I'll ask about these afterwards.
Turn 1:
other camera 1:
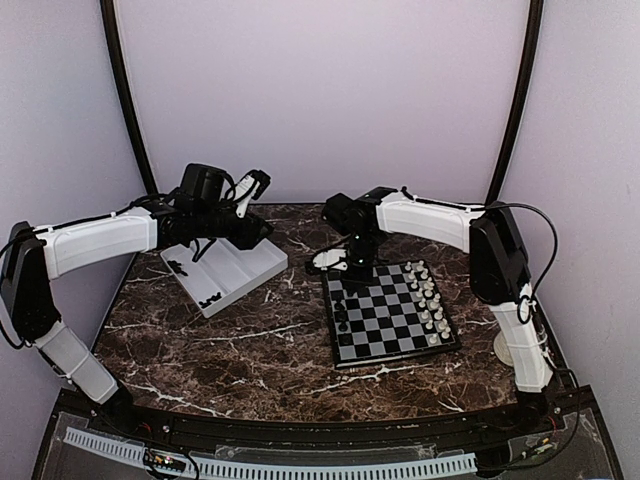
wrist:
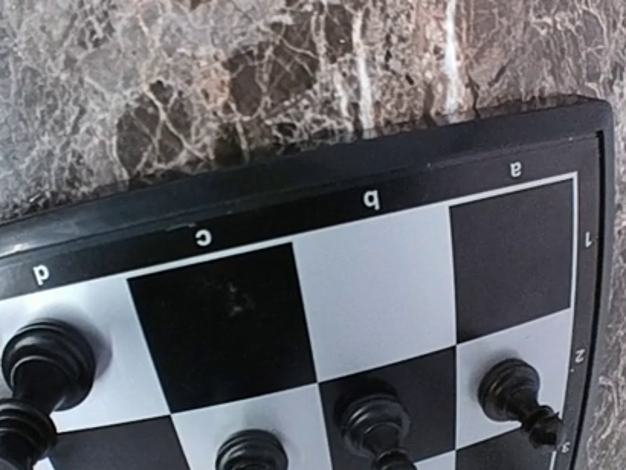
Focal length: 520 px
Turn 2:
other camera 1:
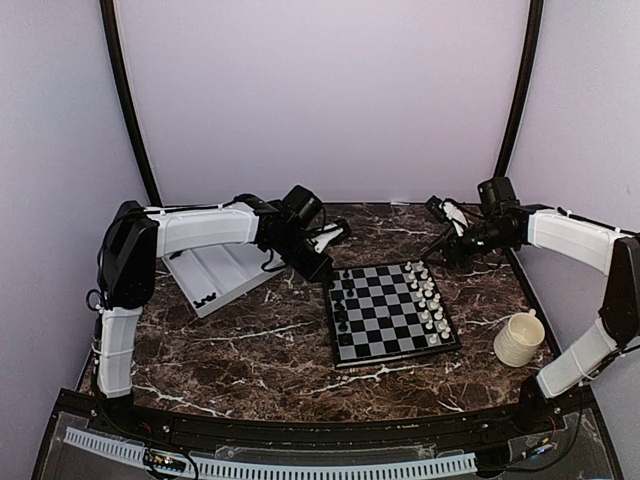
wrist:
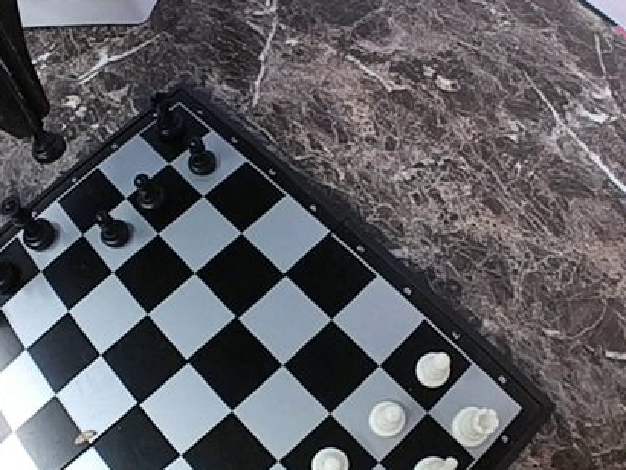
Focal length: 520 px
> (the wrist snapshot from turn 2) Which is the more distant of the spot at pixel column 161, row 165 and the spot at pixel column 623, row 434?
Probably the spot at pixel column 161, row 165.
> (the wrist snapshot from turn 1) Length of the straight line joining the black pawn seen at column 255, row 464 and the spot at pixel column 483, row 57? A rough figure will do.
They're about 102 millimetres apart.
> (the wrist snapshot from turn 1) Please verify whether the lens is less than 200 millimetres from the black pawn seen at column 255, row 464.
yes
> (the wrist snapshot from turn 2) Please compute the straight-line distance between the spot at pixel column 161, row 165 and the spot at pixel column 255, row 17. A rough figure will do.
It comes to 150 millimetres.
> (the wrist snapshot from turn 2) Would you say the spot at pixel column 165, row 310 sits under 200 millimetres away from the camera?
no
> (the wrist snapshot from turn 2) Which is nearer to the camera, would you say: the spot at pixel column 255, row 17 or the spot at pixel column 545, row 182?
The spot at pixel column 545, row 182.
